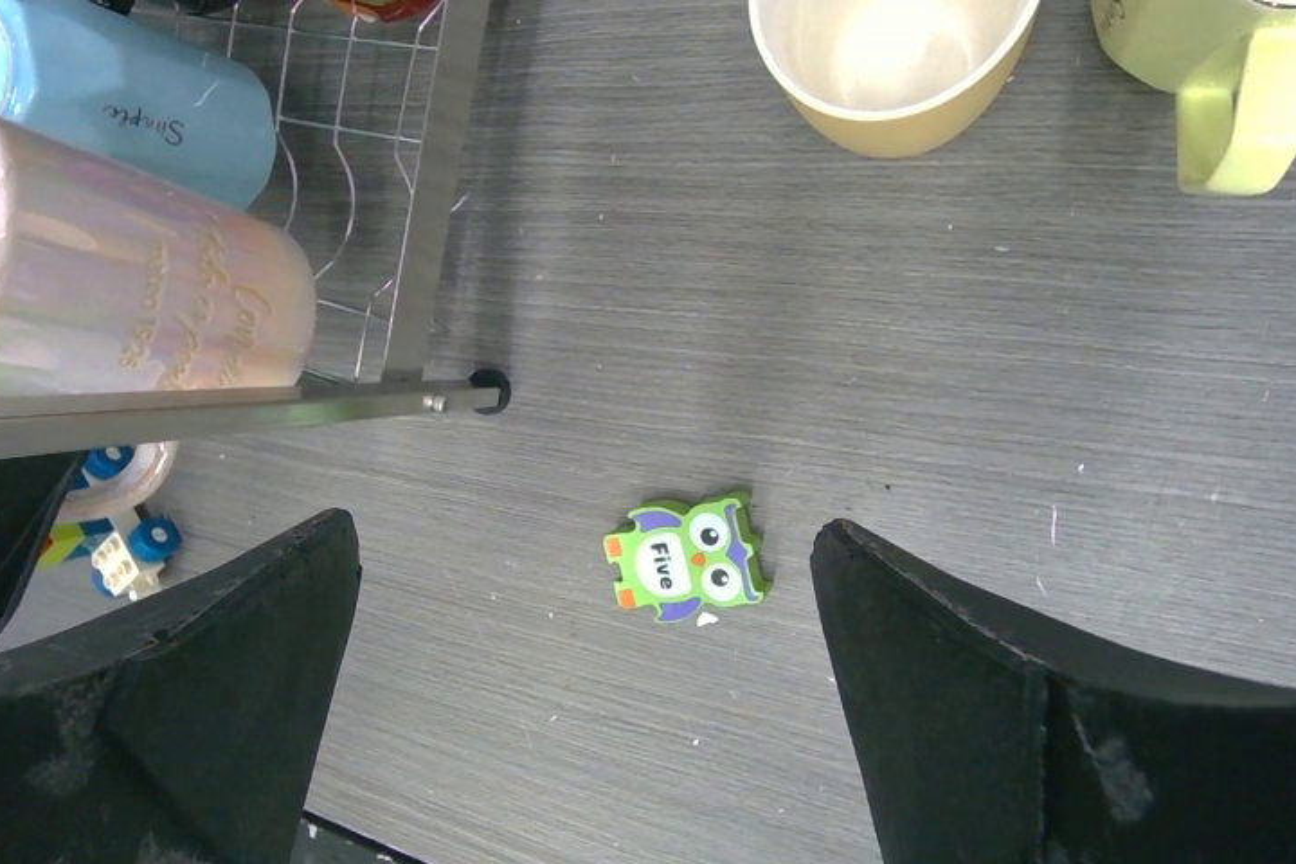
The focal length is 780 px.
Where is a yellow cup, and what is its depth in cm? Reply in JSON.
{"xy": [891, 67], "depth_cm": 31.0}
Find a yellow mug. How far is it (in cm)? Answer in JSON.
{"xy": [1226, 53], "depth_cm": 20.9}
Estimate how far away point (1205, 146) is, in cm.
21.9
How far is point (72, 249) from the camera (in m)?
0.224
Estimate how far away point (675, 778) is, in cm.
38.9
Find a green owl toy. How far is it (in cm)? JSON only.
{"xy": [684, 548], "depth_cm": 35.4}
